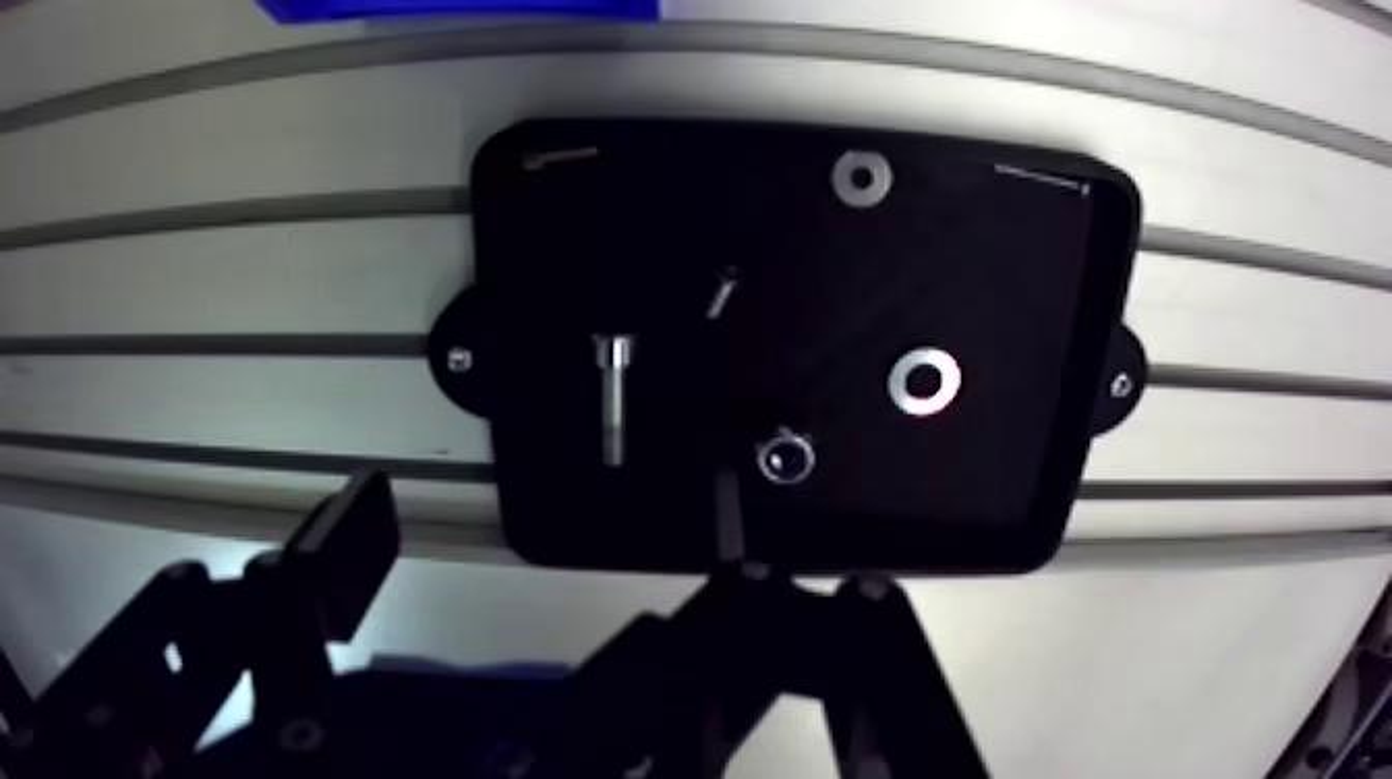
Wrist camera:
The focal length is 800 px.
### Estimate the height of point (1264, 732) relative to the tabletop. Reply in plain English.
Relative to the tabletop, the height of point (1264, 732) is 15 mm.

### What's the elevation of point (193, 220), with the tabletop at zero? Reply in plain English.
Measured up from the tabletop, point (193, 220) is at 0 mm.

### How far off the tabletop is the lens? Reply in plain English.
The camera is 236 mm above the tabletop.

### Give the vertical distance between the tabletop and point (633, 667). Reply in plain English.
Measured up from the tabletop, point (633, 667) is at 165 mm.

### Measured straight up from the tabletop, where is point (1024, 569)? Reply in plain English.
Point (1024, 569) is 19 mm above the tabletop.

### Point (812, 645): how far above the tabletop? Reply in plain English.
Point (812, 645) is 146 mm above the tabletop.

